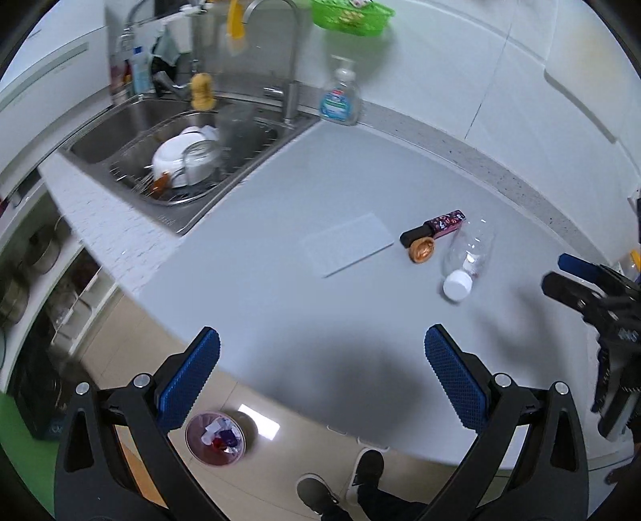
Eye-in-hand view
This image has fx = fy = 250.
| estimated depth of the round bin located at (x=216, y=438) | 0.679 meters |
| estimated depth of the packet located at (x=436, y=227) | 0.298 meters |
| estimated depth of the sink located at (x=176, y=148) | 0.401 meters |
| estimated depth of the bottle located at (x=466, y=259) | 0.302 meters |
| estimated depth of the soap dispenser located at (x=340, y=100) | 0.428 meters |
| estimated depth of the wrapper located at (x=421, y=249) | 0.283 meters |
